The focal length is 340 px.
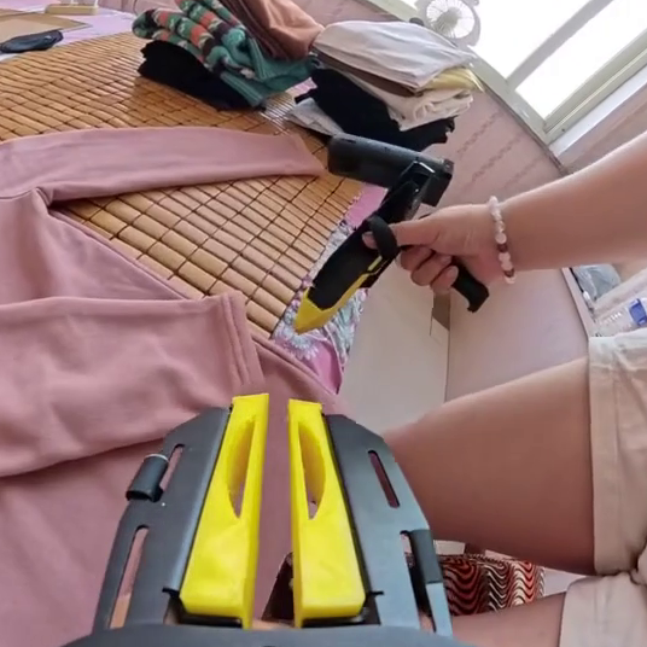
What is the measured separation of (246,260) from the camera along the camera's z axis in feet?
1.392

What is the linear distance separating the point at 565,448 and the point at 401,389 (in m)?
1.111

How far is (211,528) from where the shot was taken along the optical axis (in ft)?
0.210

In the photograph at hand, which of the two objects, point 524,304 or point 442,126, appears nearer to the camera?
point 442,126

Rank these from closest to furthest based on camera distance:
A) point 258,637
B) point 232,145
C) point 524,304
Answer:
point 258,637, point 232,145, point 524,304

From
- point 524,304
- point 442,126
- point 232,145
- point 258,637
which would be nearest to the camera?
point 258,637

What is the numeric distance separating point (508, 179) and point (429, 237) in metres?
1.727

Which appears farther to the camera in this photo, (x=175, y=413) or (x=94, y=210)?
(x=94, y=210)

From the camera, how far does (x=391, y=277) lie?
1740 mm

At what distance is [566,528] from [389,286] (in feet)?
4.898

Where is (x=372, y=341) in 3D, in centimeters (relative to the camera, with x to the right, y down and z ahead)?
(19.8, 6.7, 138.1)

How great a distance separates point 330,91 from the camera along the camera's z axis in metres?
0.707

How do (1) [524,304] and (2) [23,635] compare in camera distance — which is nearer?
(2) [23,635]

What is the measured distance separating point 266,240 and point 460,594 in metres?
0.560

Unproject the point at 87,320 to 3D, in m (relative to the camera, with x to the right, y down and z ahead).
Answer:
(-0.192, -0.010, 0.239)

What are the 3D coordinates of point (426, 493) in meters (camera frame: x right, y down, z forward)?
(0.117, 0.178, 0.331)

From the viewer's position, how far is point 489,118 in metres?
1.435

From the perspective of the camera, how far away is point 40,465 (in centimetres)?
16.6

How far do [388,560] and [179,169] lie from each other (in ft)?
1.690

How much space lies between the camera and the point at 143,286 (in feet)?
1.031

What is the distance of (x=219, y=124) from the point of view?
588 millimetres

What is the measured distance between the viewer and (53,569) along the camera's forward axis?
0.139m

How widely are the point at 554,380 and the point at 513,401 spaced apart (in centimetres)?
4.5
